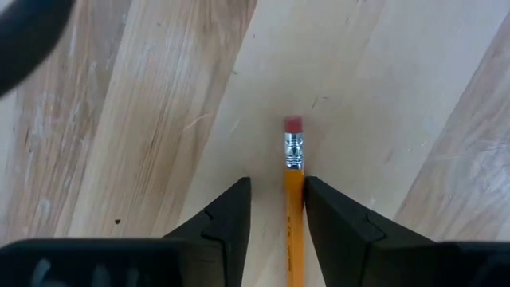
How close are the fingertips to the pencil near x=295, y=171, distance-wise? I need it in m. 0.014 meters
